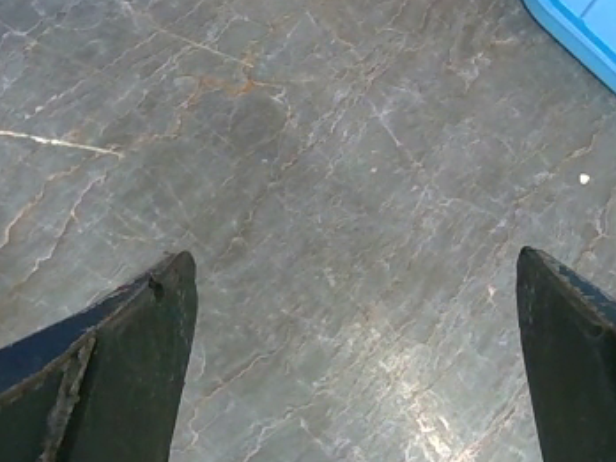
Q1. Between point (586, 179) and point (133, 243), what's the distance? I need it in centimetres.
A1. Approximately 27.2 centimetres.

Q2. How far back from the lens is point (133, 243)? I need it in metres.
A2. About 0.368 metres.

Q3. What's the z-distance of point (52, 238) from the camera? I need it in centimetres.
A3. The depth is 36.3 centimetres.

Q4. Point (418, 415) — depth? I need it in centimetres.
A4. I'd say 37.4 centimetres.

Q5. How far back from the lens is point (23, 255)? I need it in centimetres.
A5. I'd estimate 35.9 centimetres.

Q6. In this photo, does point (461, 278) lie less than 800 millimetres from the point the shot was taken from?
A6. Yes

